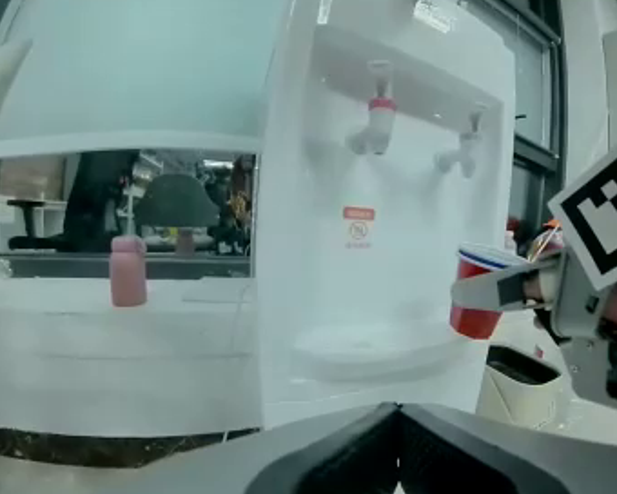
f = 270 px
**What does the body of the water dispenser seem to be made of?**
White plastic

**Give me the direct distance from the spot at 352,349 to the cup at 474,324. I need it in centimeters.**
Approximately 11.4 cm.

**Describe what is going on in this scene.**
A gripper on the right is holding a red, white and blue cup beside a white water dispenser with two taps. A pink bottle stands on a white ledge to the left, and an office-like area with a chair shows through the glass behind it. Dark gripper jaws also poke in at the bottom of the view.

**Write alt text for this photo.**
A robotic gripper holds a colorful cup next to a white water dispenser, with a pink bottle on a ledge nearby.

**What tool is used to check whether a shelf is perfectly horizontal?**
A spirit level

